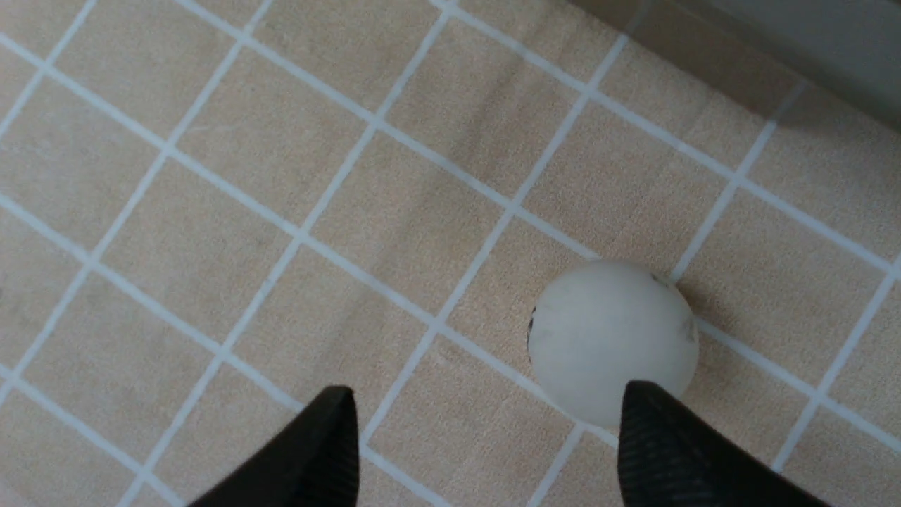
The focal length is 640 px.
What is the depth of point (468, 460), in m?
0.17
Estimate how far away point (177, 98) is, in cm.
18.8
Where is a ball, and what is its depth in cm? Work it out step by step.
Location: (611, 326)
Edges: (535, 375), (686, 303)
Apparent span = sqrt((686 - 535)**2 + (375 - 303)**2) = 167 px
Real span ~ 3.8 cm
Distance = focal length * real span / apparent span = 640 * 3.8 / 167 = 14.6 cm
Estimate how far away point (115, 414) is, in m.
0.18
